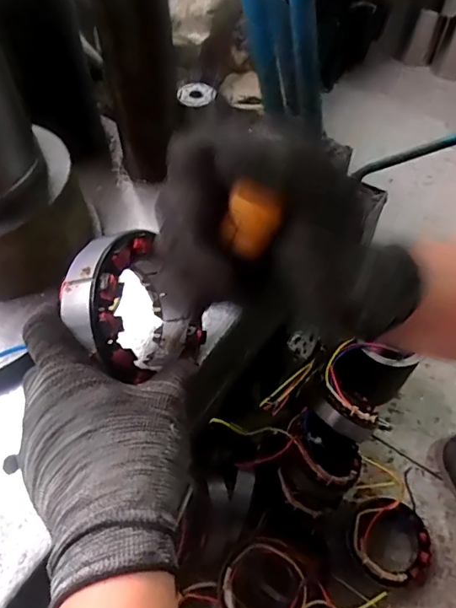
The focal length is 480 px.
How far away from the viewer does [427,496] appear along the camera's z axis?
75.7 cm

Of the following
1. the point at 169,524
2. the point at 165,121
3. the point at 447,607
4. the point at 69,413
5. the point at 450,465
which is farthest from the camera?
the point at 450,465

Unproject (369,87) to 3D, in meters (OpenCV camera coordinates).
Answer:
(0.421, -0.644, 1.442)

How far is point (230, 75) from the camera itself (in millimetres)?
1060

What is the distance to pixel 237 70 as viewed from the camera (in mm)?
1053

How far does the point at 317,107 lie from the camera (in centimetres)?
56.3

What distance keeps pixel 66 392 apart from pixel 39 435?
0.089 ft

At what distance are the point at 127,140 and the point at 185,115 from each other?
0.213 feet

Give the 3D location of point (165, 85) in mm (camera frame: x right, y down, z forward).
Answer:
(-57, -200, 445)

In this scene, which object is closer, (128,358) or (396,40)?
(128,358)

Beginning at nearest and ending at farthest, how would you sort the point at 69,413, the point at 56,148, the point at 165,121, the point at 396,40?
the point at 69,413 < the point at 56,148 < the point at 165,121 < the point at 396,40

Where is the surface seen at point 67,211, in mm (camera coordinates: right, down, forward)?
(-130, -75, 393)

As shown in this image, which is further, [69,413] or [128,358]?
[128,358]

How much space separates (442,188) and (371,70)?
553 mm

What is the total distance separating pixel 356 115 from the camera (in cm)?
145.0

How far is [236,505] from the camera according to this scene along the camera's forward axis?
603 millimetres

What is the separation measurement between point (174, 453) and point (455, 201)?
112.0cm

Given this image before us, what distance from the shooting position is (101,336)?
0.290 meters

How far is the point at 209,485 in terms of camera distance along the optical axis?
1.968ft

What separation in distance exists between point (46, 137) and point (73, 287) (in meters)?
0.185

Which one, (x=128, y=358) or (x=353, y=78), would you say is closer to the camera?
(x=128, y=358)

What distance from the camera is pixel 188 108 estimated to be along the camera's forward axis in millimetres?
472

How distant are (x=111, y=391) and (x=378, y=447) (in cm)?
63.8
